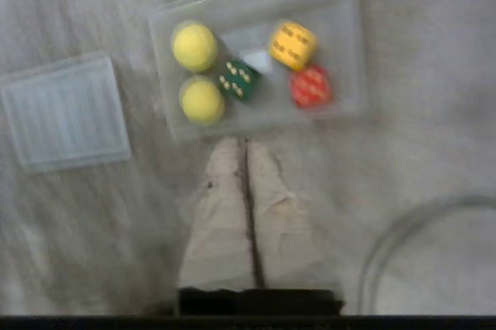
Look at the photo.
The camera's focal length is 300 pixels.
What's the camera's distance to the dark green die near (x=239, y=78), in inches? Estimated at 16.1 in.
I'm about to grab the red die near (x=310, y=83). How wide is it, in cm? Around 4.8 cm across.
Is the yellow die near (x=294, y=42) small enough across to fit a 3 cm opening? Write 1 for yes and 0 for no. 0
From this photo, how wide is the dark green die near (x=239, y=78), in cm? Approximately 4.9 cm.
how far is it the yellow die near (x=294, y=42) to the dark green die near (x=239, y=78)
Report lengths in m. That's roughly 0.084 m.
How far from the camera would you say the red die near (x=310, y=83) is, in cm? Somewhere near 38.4 cm.
